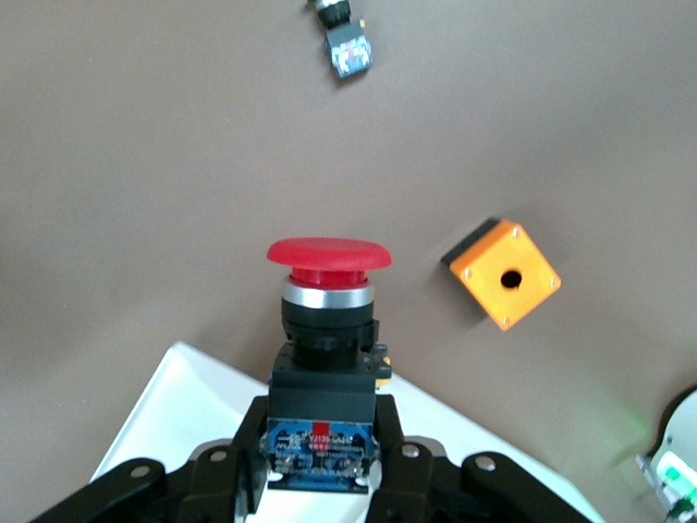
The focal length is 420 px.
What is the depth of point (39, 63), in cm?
38.0
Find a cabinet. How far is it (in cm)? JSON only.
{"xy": [180, 408], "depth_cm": 30.8}
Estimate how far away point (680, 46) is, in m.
0.42
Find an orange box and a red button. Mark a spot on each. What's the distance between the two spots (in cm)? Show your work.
Orange box: pixel (504, 275), depth ~ 40.8 cm
Red button: pixel (327, 256), depth ~ 12.7 cm
Difference across the image ~ 15.7 cm
Depth difference = 40.8 - 12.7 = 28.1 cm
Straight-line distance = sqrt(difference across the image**2 + depth difference**2) = sqrt(15.7**2 + 28.1**2) = 32.2 cm
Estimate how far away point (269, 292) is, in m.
0.45
